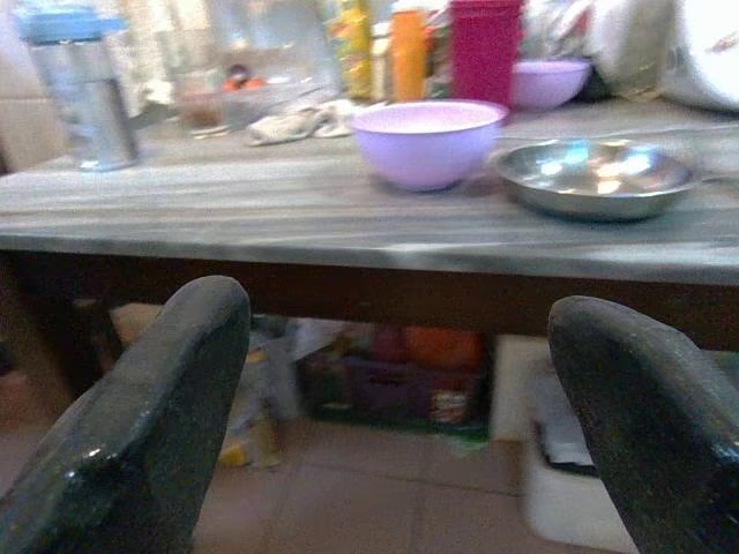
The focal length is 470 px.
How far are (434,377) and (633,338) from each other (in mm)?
952

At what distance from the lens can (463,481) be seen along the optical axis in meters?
0.954

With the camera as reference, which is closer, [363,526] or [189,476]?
[189,476]

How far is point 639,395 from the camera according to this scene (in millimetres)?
71

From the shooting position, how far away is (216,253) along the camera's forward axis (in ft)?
1.277

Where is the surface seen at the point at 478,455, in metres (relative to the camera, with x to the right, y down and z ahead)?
(0.222, 0.381, 1.005)

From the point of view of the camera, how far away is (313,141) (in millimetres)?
668

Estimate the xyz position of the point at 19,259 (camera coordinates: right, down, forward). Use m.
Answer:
(-0.359, -0.019, 0.467)

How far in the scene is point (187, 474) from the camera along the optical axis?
0.070 meters

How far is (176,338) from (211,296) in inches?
0.61

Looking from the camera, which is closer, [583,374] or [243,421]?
[583,374]

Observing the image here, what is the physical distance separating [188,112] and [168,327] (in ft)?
2.464

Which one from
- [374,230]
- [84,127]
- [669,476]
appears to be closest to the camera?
[669,476]

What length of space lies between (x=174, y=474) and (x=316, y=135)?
66.1 centimetres

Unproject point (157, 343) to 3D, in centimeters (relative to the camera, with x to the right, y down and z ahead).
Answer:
(-3.3, 1.0, 7.1)

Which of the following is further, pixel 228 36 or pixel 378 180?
pixel 228 36

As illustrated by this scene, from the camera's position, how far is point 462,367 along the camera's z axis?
0.996 metres

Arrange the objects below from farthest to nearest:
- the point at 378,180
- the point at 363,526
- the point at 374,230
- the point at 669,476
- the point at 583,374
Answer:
the point at 363,526
the point at 378,180
the point at 374,230
the point at 583,374
the point at 669,476

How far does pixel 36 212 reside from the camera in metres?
0.477

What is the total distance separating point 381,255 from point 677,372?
298mm

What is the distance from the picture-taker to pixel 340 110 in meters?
0.792

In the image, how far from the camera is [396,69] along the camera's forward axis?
0.694m

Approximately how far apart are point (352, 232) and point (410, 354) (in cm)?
67.4
